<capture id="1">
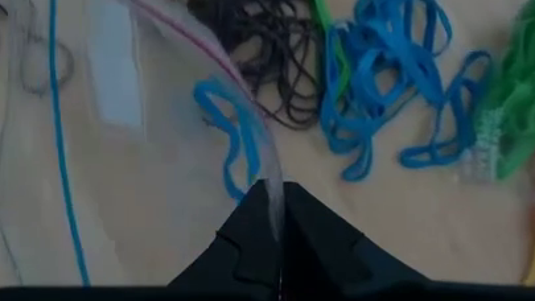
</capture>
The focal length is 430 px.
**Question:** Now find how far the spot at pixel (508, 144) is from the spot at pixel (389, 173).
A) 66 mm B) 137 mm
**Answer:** A

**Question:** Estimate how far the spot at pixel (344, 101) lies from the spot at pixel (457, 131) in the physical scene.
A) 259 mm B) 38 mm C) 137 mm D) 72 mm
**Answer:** D

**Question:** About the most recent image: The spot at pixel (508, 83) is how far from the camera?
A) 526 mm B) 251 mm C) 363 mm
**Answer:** B

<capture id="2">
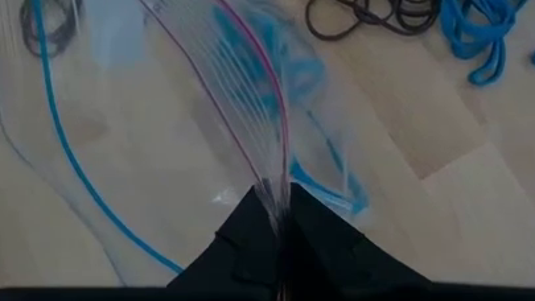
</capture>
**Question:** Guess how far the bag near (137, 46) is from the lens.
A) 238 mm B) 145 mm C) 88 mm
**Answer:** A

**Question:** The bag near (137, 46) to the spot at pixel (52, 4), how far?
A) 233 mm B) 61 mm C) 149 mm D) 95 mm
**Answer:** B

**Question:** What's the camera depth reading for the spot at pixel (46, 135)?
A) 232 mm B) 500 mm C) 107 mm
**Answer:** A

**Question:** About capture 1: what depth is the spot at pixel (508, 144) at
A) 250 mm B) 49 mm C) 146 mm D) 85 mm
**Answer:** A

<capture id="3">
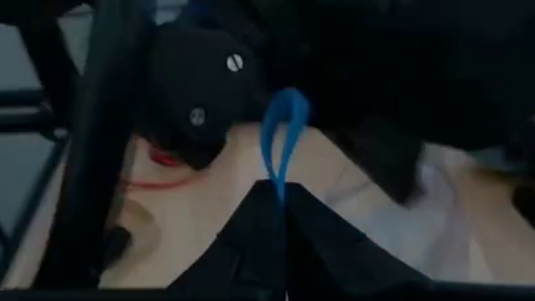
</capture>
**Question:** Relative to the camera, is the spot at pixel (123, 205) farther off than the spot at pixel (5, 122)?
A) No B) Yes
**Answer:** A

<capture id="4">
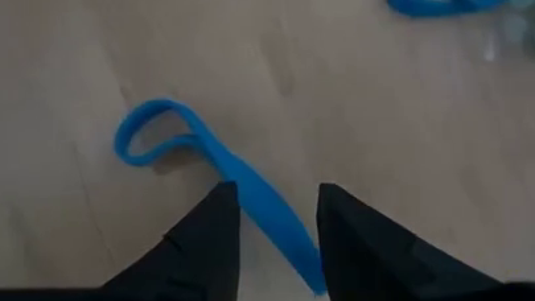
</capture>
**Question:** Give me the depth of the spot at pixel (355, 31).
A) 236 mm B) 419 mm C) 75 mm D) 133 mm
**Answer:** D

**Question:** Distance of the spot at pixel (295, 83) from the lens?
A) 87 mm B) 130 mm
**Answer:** B

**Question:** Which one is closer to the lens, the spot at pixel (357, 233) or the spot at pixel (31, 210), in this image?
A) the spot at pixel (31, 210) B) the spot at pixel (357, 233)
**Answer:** B

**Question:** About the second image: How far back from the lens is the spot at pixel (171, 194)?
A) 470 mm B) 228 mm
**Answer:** B

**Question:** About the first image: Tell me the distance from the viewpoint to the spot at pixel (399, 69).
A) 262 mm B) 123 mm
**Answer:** A

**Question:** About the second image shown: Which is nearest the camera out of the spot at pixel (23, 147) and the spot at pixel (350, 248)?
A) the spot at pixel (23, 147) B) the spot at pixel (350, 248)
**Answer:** B

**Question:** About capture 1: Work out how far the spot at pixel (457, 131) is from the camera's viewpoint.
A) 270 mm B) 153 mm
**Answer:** A

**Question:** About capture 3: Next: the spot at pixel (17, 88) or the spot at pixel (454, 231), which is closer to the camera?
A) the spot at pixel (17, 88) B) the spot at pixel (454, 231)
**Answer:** B

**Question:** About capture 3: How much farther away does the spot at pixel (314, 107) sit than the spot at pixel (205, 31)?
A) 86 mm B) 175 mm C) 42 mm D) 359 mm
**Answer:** C

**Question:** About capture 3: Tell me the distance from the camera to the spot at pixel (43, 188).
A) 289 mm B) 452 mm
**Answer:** B

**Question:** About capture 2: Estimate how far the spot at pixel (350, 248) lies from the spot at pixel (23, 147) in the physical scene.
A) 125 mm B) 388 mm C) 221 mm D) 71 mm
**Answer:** C

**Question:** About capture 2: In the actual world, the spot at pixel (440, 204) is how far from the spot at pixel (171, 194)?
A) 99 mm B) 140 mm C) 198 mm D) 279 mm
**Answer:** B

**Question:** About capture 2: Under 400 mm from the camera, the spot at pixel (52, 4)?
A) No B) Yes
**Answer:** B

